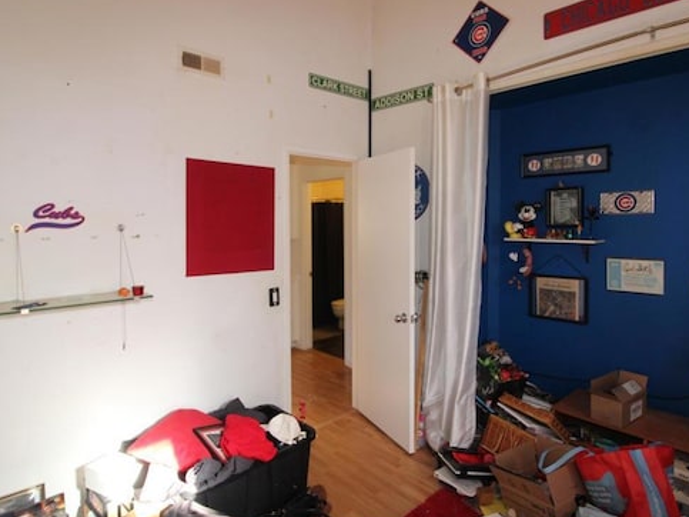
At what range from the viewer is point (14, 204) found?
1784 mm

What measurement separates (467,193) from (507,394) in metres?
1.37

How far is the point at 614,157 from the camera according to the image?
2.64 meters

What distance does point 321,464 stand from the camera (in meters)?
2.66

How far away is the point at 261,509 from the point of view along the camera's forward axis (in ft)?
6.88

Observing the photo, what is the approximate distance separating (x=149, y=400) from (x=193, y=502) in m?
0.68

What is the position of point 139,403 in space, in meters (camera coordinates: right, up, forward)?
(-1.12, -0.78, 2.21)

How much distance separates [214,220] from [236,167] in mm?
365

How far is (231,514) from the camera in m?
1.98

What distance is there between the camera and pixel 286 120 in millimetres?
2755

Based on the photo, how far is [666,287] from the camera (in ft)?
8.25

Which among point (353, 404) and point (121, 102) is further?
point (353, 404)

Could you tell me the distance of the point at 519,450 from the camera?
2293 millimetres

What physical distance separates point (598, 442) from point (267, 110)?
291cm

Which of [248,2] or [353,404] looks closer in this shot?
[248,2]

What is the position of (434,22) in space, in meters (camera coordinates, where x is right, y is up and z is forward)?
(0.65, 1.71, 2.84)

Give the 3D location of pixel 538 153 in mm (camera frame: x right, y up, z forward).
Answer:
(1447, 788, 2983)

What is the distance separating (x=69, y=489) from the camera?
200 cm

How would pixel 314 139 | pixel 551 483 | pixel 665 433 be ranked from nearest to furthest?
pixel 551 483 → pixel 665 433 → pixel 314 139

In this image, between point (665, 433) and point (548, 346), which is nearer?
point (665, 433)

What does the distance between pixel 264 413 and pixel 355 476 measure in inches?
26.9

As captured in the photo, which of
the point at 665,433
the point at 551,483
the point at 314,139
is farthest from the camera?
the point at 314,139

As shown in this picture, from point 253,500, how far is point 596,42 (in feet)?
9.75
